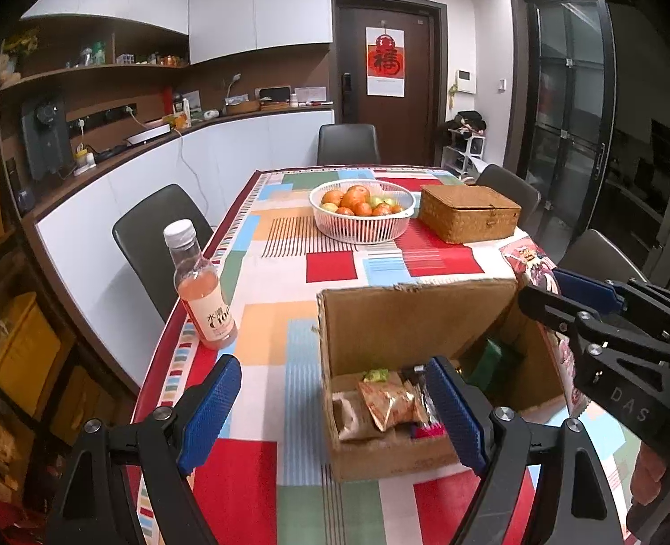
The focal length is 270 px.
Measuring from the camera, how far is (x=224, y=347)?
1.242ft

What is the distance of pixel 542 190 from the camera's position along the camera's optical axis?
55.23 inches

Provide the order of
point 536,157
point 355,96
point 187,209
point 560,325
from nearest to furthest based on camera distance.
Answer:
point 560,325 → point 187,209 → point 536,157 → point 355,96

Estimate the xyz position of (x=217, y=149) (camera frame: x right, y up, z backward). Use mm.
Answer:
(-866, 915, -1750)

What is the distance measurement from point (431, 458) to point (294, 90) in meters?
2.278

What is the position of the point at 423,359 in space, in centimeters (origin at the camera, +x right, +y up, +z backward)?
(11.3, -11.1, -32.5)

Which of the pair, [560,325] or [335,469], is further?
[335,469]

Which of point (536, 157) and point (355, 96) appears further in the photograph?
point (355, 96)

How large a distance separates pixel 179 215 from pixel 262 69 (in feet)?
5.347

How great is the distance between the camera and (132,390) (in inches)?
33.86

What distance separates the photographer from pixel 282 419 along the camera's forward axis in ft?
0.958

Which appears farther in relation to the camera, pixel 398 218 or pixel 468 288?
pixel 398 218

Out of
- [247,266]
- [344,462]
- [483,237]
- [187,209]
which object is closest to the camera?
[344,462]

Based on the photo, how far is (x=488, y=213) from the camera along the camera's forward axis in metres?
0.570

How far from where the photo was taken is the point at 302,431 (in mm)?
279

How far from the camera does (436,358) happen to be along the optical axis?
0.349 ft

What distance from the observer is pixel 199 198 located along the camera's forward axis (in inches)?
59.94

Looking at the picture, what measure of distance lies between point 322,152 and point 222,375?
5.548 ft

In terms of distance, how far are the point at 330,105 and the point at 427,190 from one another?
150.4 centimetres

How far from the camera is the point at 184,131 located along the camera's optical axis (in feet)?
4.152

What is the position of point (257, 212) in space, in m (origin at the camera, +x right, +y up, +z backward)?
(-0.223, 0.174, -0.762)

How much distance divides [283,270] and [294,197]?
0.401 m

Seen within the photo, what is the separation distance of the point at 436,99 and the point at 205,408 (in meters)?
2.597
